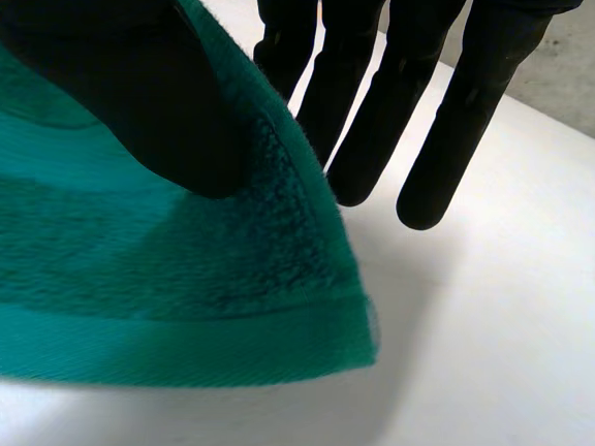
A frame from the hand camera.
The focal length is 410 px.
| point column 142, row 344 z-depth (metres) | 0.110 |
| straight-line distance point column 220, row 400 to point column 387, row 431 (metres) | 0.047 |
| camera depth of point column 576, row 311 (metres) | 0.186 |
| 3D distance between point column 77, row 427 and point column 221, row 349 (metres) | 0.038 |
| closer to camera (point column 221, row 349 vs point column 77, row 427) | point column 77, row 427 |
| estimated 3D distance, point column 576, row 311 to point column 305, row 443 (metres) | 0.151 |
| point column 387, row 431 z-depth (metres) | 0.112 |
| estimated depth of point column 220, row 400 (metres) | 0.105 |
